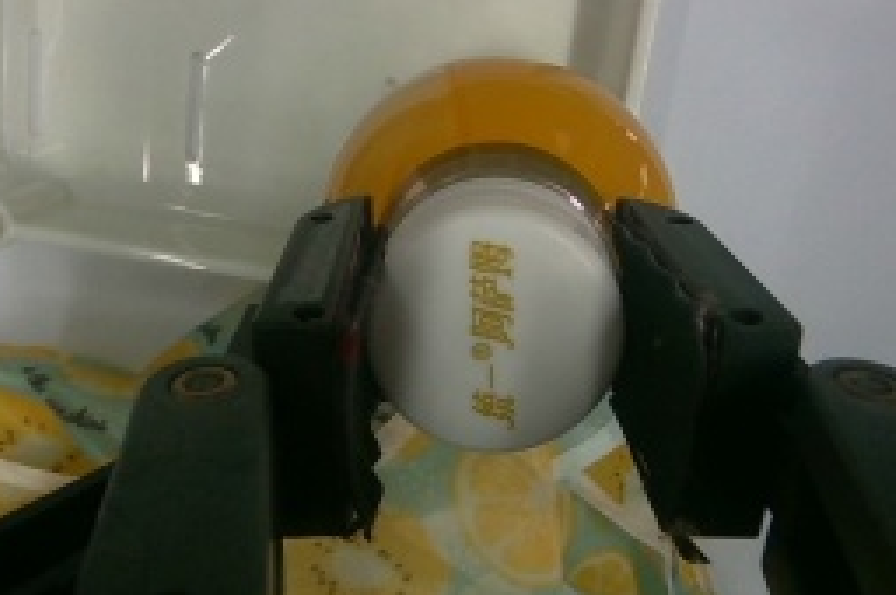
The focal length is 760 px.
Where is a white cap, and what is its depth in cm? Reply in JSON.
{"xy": [498, 316], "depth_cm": 9.1}
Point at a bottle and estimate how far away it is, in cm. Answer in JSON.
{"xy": [498, 155], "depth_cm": 11.0}
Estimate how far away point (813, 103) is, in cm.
23.7
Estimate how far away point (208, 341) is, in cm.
24.0
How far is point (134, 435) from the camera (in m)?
0.07
